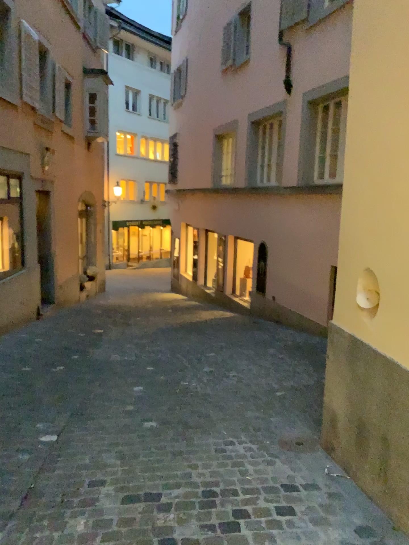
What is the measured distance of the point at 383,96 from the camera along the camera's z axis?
7.73ft

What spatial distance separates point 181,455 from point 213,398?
1.15 m

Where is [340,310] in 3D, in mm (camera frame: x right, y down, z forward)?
(868, 281, 2879)

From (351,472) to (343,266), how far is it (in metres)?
1.23

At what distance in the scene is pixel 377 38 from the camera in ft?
7.85

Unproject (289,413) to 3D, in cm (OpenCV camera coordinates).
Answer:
(70, 120, 371)

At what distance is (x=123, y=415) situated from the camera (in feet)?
12.2

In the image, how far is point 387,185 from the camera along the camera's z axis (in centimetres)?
234

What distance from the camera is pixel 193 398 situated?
410cm

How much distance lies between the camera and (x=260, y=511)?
7.69 ft

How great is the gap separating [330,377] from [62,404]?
2.33 meters

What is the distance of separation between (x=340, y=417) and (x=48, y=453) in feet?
6.28

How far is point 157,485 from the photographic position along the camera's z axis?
261cm

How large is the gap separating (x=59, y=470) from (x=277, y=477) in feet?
4.34

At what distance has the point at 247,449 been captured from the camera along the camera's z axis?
3053 mm

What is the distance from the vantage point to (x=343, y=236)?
280 cm

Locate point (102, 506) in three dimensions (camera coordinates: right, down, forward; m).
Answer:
(-0.54, 1.27, 2.41)
